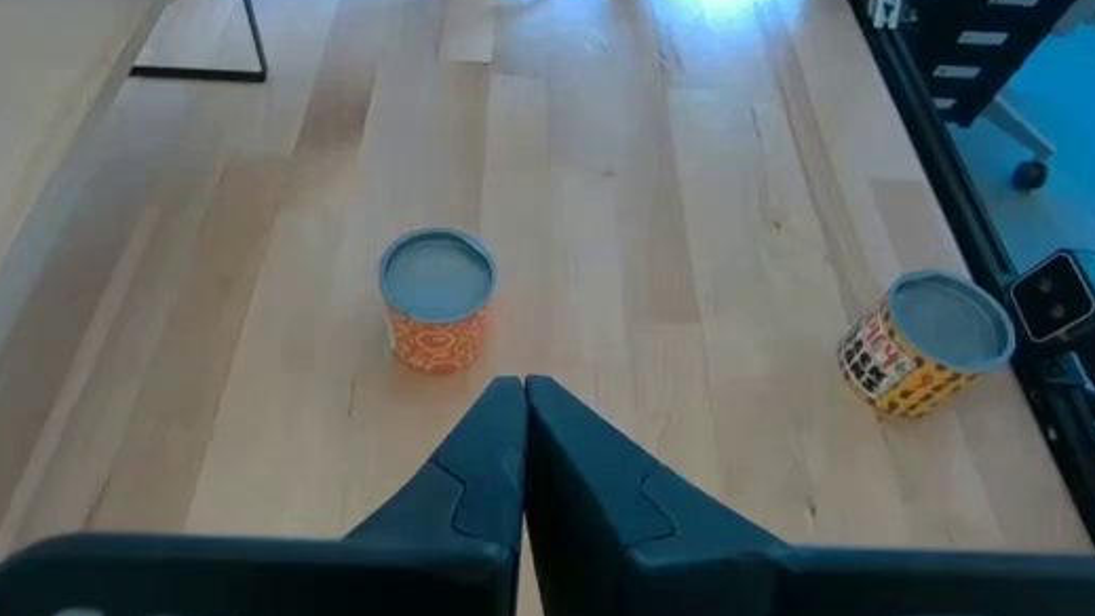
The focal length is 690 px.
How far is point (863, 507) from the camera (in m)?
0.366
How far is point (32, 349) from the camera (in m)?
0.409
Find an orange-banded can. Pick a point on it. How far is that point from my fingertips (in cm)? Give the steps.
Where the fingertips would meet: pixel (518, 406), depth ≈ 11.0 cm
Orange-banded can: pixel (437, 266), depth ≈ 38.8 cm
Ahead = object depth − fingertip depth = 38.8 − 11.0 = 27.8 cm
Right of the fingertips ≈ -2.0 cm
Down from the fingertips ≈ -3.0 cm
Straight-line distance = √(ahead² + right² + down²) = √(27.8² + (-2.0)² + (-3.0)²) = 28.0 cm
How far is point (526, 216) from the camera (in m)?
0.478
